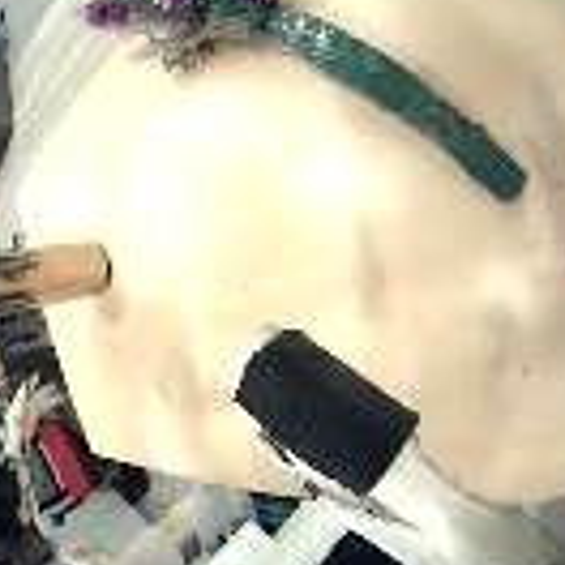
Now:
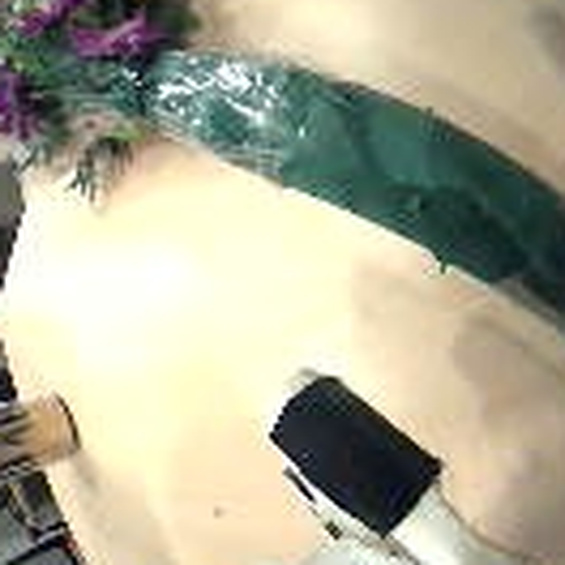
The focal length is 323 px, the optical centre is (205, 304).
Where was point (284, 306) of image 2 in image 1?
[310, 140]
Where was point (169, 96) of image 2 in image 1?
[282, 25]
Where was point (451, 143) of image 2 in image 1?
[390, 64]
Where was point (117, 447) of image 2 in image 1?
[159, 266]
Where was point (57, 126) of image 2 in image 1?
[201, 22]
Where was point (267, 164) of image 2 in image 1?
[323, 61]
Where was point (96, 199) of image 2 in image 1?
[176, 79]
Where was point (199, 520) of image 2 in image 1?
[227, 302]
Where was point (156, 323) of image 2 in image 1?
[219, 158]
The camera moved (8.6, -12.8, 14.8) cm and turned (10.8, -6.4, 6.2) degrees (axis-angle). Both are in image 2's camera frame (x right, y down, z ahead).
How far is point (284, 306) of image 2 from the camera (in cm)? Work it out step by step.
Match in image 1: (310, 140)
Lens distortion: too large to triangulate
Depth by eye ≈ 17.7 cm
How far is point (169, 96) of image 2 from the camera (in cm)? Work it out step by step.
Match in image 1: (282, 25)
Lens distortion: too large to triangulate
Depth by eye ≈ 11.6 cm
